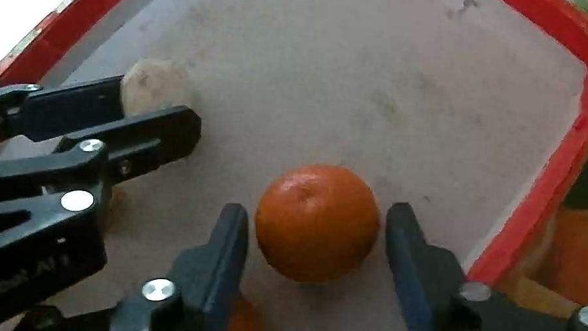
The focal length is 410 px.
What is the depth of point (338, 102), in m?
0.150
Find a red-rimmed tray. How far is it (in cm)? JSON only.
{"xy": [331, 23], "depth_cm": 16.7}
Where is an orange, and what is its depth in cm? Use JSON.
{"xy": [317, 219], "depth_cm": 10.0}
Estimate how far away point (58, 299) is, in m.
0.129
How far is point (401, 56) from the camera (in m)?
0.155
